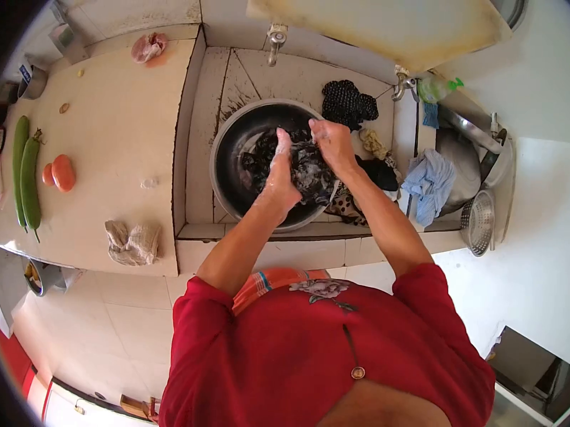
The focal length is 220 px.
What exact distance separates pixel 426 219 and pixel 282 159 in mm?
521

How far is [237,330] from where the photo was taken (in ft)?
0.699

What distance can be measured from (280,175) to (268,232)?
94 mm

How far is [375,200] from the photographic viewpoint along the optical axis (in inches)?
13.61

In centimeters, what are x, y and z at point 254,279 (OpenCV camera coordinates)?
(-6.8, 14.4, 46.1)

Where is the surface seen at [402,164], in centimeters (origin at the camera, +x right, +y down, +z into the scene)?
(39.8, -17.3, 65.7)

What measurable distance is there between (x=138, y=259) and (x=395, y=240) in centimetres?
54.6

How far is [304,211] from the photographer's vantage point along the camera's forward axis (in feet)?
1.970

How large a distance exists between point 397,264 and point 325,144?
9.50 inches

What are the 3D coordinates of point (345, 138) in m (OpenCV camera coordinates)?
(0.104, -0.132, 0.358)

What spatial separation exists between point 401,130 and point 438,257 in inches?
56.78

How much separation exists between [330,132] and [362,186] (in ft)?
0.367

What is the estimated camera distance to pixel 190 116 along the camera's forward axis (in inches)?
20.97

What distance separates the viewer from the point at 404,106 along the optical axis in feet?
1.983

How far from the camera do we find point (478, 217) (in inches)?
29.98

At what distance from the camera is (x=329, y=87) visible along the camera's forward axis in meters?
0.582

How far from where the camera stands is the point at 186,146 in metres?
0.555

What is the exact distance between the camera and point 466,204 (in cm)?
68.1
